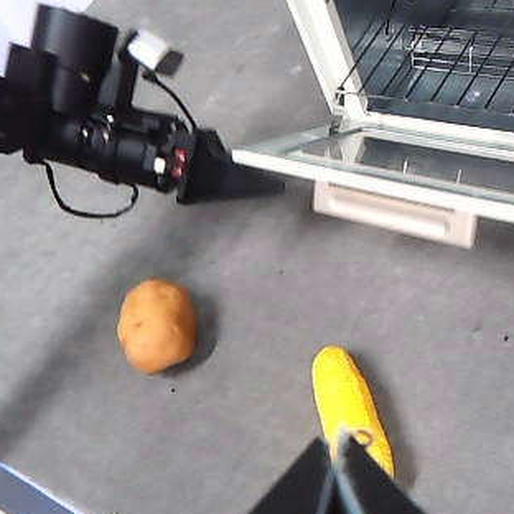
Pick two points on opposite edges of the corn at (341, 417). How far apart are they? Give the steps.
Real size ≈ 4.0 cm
Edges: (322, 425), (374, 406)
Size in pixels = sqrt((374 - 322)^2 + (425 - 406)^2) = 55 px
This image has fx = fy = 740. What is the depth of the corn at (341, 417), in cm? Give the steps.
Distance from the camera = focal length * real size / size in pixels = 740 * 4.0 / 55 = 53.8 cm
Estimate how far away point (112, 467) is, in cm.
60.2
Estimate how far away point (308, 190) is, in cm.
71.5
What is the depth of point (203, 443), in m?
0.589
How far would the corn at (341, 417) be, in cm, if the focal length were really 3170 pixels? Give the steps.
Distance from the camera = focal length * real size / size in pixels = 3170 * 4.0 / 55 = 230.5 cm
